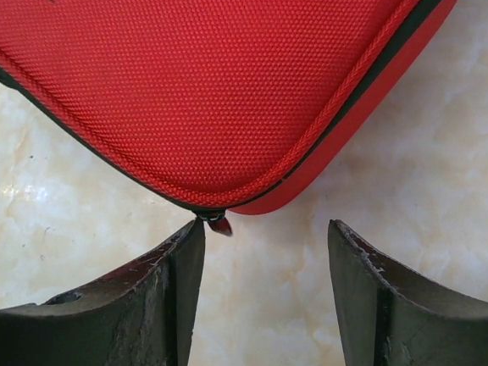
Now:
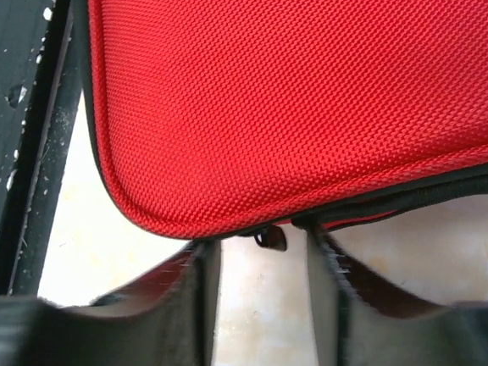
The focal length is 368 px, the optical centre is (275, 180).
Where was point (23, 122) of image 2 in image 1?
out of view
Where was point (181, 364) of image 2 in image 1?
on the gripper
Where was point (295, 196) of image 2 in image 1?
moved
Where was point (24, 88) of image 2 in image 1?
out of view
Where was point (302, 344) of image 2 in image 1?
hidden
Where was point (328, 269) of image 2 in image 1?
on the gripper
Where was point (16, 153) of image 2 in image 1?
out of view
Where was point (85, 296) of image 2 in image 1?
out of view
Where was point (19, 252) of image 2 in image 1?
out of view
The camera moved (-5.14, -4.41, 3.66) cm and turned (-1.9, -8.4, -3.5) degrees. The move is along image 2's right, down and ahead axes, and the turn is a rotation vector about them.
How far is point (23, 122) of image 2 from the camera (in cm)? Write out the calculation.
Match in image 1: out of view, so can't triangulate
Depth by eye ≈ 26.0 cm
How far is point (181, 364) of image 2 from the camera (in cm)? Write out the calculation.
Match in image 1: it moves with the camera, so can't triangulate
Depth by eye ≈ 7.4 cm
